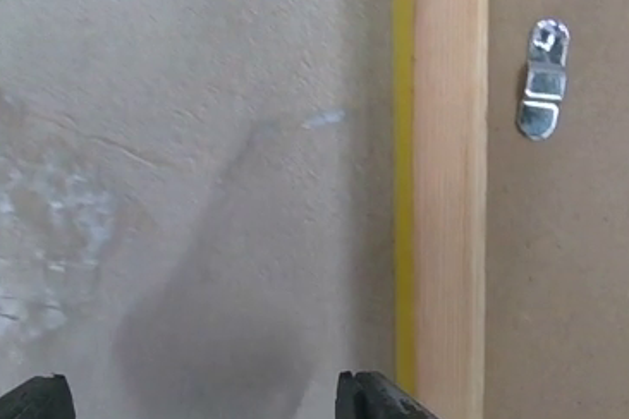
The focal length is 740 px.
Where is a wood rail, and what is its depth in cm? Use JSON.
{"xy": [449, 105], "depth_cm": 16.1}
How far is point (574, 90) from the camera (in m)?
0.16
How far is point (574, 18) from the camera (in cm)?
15.3
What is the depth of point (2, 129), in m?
0.17
